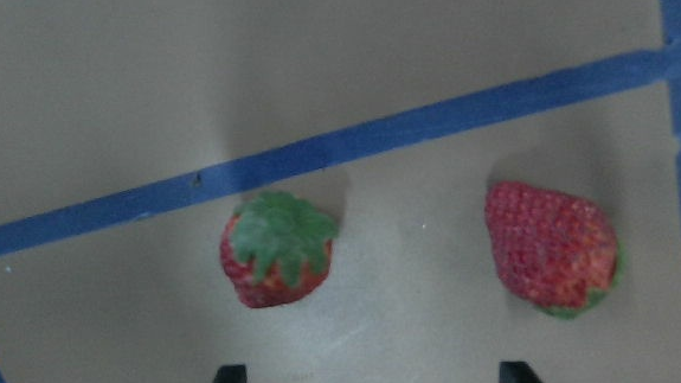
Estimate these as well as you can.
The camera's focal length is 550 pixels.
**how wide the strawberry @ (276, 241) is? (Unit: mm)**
30 millimeters

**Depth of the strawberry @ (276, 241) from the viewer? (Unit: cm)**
14.2 centimeters

